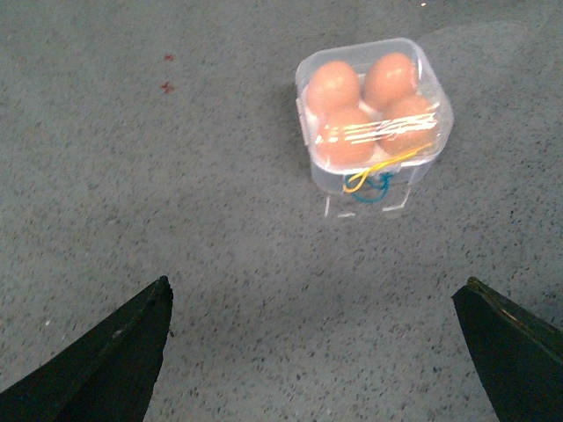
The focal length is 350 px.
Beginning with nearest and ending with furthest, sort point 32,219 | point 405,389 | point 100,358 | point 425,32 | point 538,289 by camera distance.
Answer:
point 100,358
point 405,389
point 538,289
point 32,219
point 425,32

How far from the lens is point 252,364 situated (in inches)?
8.65

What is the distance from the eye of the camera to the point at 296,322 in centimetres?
23.0

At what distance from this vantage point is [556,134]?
0.293 metres

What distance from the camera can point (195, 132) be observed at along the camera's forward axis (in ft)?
1.031

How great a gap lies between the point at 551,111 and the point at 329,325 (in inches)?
10.78

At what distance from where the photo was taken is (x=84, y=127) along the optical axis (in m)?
0.326

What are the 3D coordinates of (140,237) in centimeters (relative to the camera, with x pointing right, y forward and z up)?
(-10.7, 26.6, -1.6)

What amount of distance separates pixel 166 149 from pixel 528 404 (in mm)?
295

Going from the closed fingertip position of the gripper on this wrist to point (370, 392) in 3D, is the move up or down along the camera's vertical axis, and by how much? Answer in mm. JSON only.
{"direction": "down", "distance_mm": 84}

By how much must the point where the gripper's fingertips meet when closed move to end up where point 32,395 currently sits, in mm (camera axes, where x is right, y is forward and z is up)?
(-51, -43, -9)

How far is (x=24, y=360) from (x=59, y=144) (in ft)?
0.610

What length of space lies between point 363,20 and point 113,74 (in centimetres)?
27.1

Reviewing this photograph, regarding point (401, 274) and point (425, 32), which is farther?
point (425, 32)

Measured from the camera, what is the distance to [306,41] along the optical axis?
366 mm

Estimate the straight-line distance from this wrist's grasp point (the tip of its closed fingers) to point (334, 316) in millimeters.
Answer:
139

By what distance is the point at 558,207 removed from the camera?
26.0 centimetres

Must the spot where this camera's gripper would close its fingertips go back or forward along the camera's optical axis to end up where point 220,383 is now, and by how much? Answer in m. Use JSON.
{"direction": "forward", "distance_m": 0.114}

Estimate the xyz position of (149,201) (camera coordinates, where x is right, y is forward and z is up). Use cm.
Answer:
(-10.6, 28.1, 1.2)

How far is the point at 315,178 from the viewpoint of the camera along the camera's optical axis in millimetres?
274

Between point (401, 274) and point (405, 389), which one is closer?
point (405, 389)

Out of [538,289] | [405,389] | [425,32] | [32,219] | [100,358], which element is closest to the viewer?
[100,358]

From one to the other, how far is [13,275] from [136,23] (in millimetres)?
305

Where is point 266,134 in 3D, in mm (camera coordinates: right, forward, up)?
(-12, 307, 71)

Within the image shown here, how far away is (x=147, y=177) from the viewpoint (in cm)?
29.3

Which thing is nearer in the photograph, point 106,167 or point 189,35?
point 106,167

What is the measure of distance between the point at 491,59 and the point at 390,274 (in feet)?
0.837
